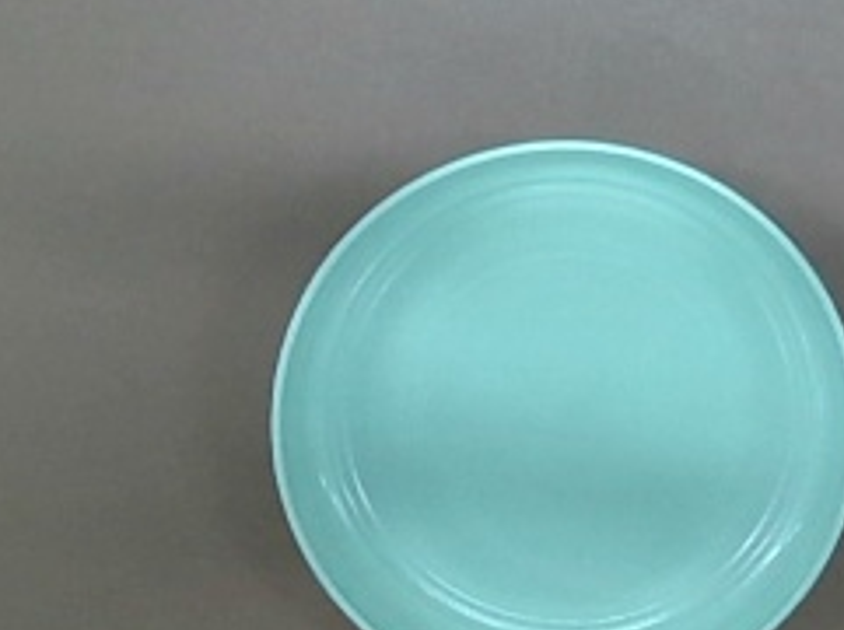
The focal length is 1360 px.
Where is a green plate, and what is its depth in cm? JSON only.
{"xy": [569, 418], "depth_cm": 47.8}
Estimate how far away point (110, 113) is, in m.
0.465
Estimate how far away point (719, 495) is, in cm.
48.0
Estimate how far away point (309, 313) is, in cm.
45.2
